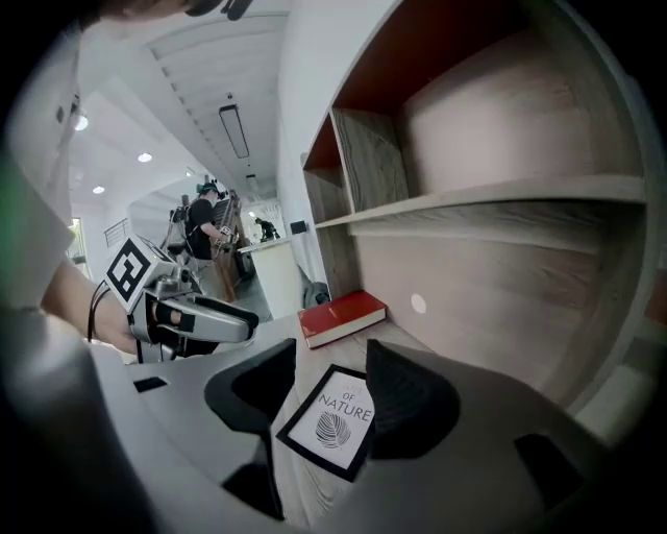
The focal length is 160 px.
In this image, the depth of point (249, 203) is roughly 394cm.
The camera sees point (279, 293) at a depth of 114cm.
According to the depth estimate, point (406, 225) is 31cm from the camera.
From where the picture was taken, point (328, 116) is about 24cm away.
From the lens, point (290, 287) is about 115cm away.
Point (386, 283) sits 46cm from the camera.
